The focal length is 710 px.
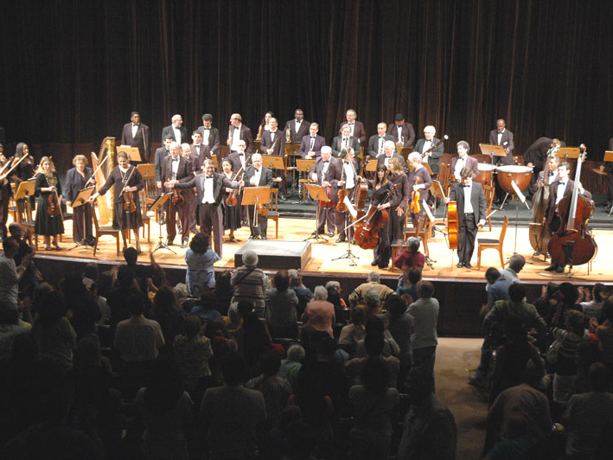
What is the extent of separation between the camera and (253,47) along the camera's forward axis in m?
15.3

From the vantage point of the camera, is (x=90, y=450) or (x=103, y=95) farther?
(x=103, y=95)

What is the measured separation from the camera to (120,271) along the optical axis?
21.2 ft

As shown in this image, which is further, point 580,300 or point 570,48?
point 570,48

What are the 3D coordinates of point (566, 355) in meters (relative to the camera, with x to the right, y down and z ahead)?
(2.00, 0.97, 5.42)

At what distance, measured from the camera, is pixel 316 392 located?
4.18 meters

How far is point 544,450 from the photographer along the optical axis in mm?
4045

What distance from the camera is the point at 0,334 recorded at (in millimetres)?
5158

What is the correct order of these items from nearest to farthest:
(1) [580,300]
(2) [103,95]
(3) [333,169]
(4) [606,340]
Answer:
1. (4) [606,340]
2. (1) [580,300]
3. (3) [333,169]
4. (2) [103,95]

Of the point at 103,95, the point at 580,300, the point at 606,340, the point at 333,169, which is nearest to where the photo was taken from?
the point at 606,340

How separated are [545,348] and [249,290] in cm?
273

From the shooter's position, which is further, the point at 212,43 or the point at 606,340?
the point at 212,43

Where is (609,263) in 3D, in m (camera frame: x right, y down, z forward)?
(4.20, 0.46, 9.74)

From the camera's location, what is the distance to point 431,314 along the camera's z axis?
598cm

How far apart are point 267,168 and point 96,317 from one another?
6558 millimetres

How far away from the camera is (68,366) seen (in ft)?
17.0

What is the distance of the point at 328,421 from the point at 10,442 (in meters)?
1.73

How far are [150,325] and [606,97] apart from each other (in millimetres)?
11543

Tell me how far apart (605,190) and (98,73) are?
37.0ft

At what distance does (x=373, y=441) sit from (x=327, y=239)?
7.04 m

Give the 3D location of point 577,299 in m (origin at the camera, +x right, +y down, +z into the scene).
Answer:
(2.42, 0.62, 6.29)

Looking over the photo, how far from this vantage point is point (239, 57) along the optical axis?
15426 millimetres

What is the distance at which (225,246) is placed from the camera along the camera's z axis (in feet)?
34.9
